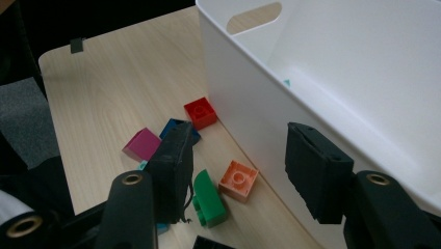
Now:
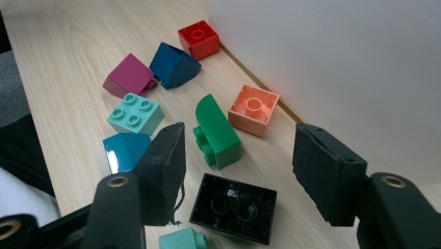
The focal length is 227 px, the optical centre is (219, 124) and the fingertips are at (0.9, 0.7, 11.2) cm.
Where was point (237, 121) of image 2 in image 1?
[225, 190]
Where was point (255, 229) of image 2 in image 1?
out of view
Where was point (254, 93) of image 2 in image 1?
[239, 168]
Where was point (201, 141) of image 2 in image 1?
[196, 207]
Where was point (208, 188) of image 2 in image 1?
[200, 247]
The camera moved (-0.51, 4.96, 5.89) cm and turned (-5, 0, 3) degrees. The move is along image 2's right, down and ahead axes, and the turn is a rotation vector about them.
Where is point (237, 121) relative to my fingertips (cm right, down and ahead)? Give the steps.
In image 1: (225, 190)
Lens distortion: small
Corrected for the turn = (225, 190) rotated by (5, 0, -3) degrees = (228, 169)
Shift in y = 169 − 121 = 48 px
Pixels from centre = 169 − 124 = 45 px
Depth = (focal length × move down − pixels from centre × move ahead) ÷ shift = (227 × 4.96 − 45 × 5.89) ÷ 48 = (1125.92 − 265.05) ÷ 48 = 860.87 ÷ 48 = 17.9 cm
Right of the camera = (x − centre x) × depth ÷ focal length = (237 − 219) × 17.9 ÷ 227 = 1.4 cm
Down from the camera = (y − centre y) × depth ÷ focal length = (121 − 124) × 17.9 ÷ 227 = -0.2 cm
From the fingertips = (right, down, depth) − fingertips = (1.4, -0.2, 17.9) − (0.9, 0.7, 11.2) = (0.5, -0.9, 6.7) cm
Between the fingers? no
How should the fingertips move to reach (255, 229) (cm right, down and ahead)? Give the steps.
In image 1: out of view, so can't triangulate
Estimated depth ≈ 13.3 cm
Right of the camera = (x − centre x) × depth ÷ focal length = (255 − 219) × 13.3 ÷ 227 = 2.1 cm
Down from the camera = (y − centre y) × depth ÷ focal length = (229 − 124) × 13.3 ÷ 227 = 6.2 cm
From the fingertips = (right, down, depth) − fingertips = (2.1, 6.2, 13.3) − (0.9, 0.7, 11.2) = (1.2, 5.5, 2.1) cm
Between the fingers? no
